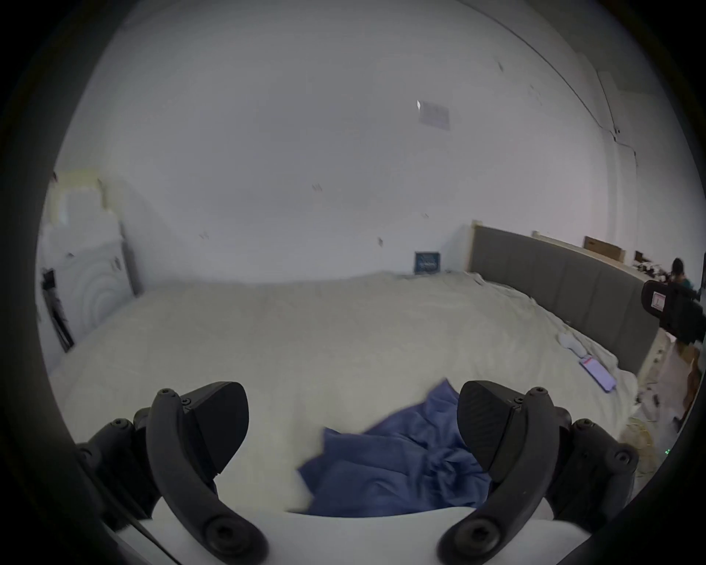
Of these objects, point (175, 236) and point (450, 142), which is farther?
point (450, 142)

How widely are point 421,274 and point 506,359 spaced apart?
770 mm

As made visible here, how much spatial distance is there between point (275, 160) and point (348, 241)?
57.9 cm

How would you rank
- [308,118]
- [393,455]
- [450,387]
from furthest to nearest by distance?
[308,118] > [450,387] > [393,455]

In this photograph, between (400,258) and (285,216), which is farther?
(400,258)

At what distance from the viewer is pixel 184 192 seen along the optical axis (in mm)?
829

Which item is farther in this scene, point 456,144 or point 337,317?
point 456,144

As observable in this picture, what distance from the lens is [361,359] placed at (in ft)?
1.664

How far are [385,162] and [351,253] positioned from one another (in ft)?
1.762

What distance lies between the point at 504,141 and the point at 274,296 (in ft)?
5.970

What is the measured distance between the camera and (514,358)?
1.500 ft

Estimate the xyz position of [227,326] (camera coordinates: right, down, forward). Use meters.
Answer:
(-0.429, 0.146, 0.615)

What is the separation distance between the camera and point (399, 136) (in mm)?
945

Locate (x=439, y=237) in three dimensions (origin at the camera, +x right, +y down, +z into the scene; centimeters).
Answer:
(53.0, -28.0, 119.9)

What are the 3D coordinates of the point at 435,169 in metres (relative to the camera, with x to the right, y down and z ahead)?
(0.481, -0.663, 1.045)

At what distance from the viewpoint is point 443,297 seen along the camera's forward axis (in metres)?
0.843

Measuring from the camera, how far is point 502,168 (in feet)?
3.606

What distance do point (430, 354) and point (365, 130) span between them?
1079 mm

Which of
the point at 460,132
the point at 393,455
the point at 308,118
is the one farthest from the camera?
the point at 460,132

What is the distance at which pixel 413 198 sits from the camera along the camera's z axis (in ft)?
3.564

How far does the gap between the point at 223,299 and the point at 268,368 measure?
52.2 cm

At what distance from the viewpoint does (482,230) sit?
3.451 ft

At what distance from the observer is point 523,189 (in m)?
1.184
